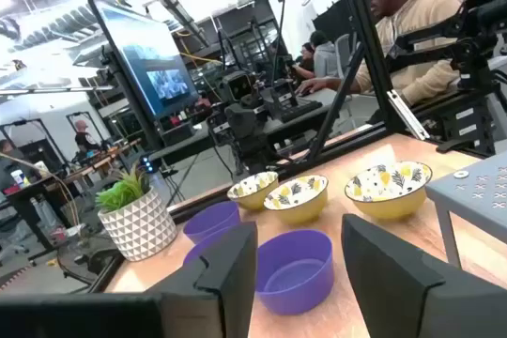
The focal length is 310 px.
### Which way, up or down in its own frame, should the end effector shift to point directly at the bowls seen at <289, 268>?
down

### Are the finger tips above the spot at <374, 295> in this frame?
yes

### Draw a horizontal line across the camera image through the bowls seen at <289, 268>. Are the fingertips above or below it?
above

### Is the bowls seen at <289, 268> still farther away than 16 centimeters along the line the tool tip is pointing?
yes

